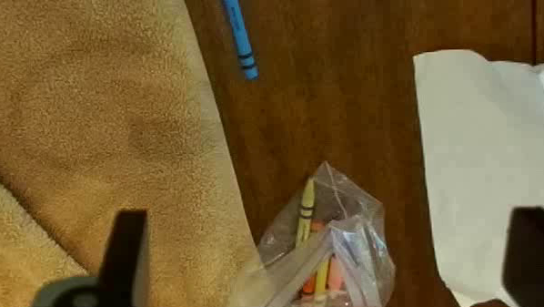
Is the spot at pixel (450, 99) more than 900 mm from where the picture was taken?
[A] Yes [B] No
B
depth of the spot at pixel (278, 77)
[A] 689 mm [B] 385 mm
B
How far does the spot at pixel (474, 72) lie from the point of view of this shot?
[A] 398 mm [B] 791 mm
A
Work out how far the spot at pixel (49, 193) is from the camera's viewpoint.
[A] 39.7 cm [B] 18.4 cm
A
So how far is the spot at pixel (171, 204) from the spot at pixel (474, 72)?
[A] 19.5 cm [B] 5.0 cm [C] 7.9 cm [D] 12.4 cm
A
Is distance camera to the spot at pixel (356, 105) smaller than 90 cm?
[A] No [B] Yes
B
